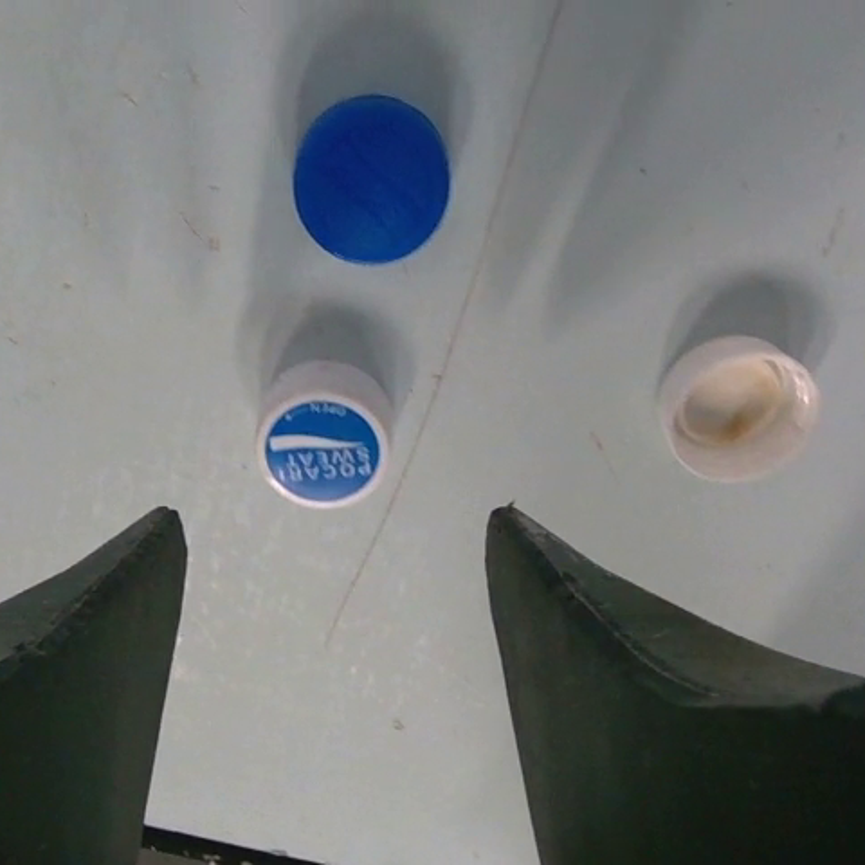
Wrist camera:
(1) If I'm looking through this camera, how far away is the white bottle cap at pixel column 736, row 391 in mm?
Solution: 167 millimeters.
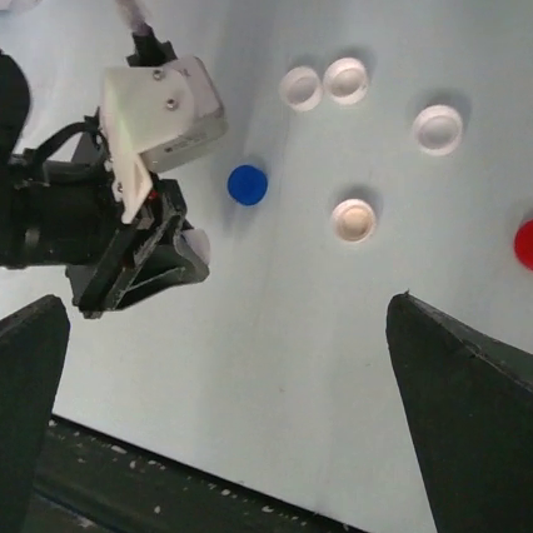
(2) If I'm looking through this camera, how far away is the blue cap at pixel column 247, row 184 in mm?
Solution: 409 millimeters.
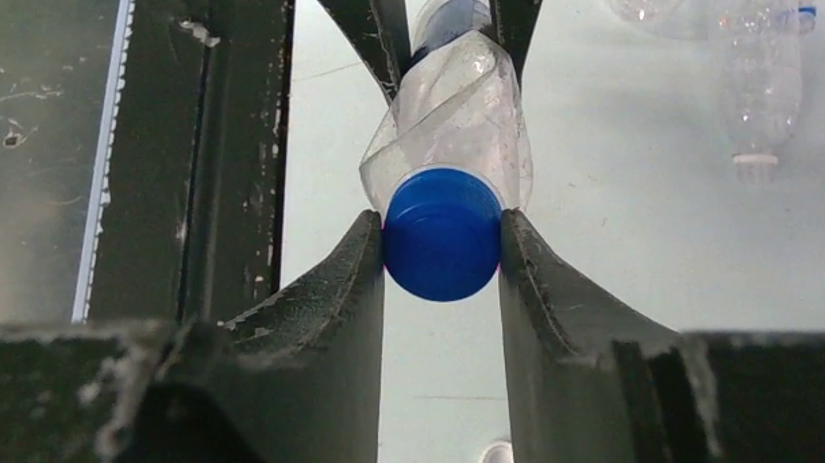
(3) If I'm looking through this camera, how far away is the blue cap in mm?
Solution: 133 millimeters.
